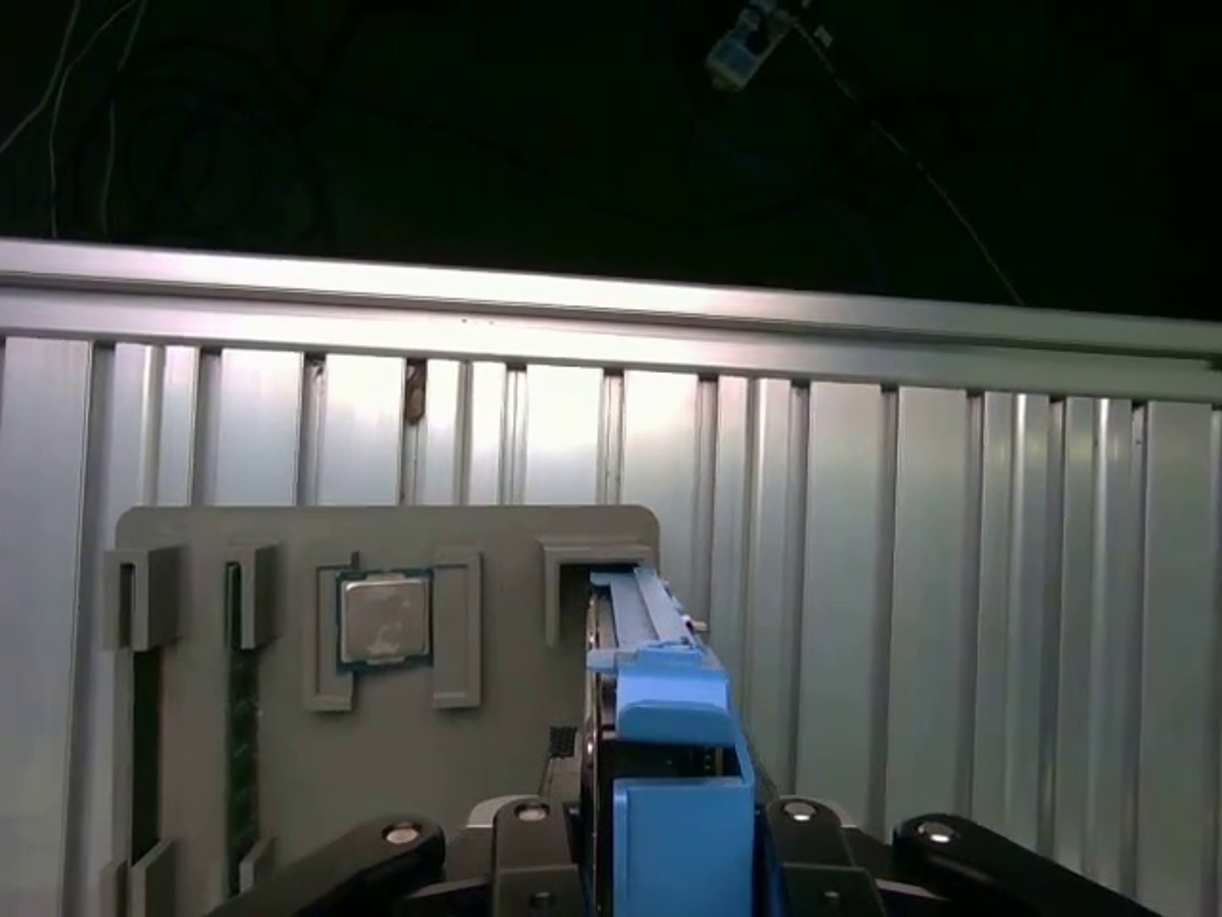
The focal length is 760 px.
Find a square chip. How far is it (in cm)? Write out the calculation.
Location: (384, 606)
Opposite edges: (383, 572), (383, 665)
Apparent size = 665 - 572 = 93 px
Physical size ~ 3.5 cm
Distance = focal length * physical size / apparent size = 760 * 3.5 / 93 = 28.6 cm
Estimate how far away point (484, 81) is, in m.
1.141
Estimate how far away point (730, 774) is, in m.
0.119
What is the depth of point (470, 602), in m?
0.286
